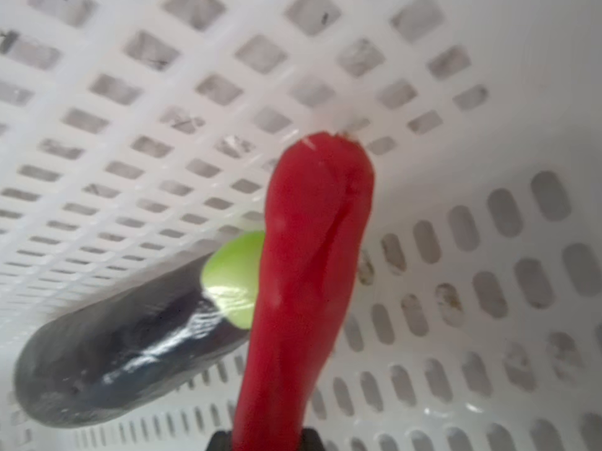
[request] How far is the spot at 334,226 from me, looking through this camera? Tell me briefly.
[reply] That's 0.078 metres.
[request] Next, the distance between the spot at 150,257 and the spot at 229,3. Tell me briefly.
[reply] I get 0.095 metres.
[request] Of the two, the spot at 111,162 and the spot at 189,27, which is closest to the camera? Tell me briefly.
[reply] the spot at 189,27
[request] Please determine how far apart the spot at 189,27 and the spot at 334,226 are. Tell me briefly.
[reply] Around 0.040 metres.
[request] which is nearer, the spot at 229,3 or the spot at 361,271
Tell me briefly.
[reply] The spot at 229,3 is closer to the camera.
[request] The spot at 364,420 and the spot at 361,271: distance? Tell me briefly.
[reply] It's about 0.042 metres.
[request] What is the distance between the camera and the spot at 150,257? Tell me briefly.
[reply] The depth is 0.135 metres.
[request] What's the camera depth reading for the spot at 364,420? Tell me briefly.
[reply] Its depth is about 0.129 metres.
